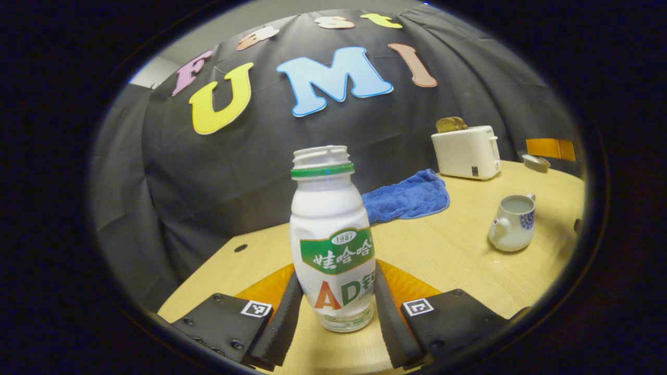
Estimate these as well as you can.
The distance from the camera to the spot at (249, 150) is 52.5 centimeters.
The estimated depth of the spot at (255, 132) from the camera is 50.8 centimeters.
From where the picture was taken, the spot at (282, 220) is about 60.7 centimeters away.
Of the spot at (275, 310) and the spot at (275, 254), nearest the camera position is the spot at (275, 310).
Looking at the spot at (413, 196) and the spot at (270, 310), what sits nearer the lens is the spot at (270, 310).
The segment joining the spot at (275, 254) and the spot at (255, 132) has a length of 46.2 centimeters.
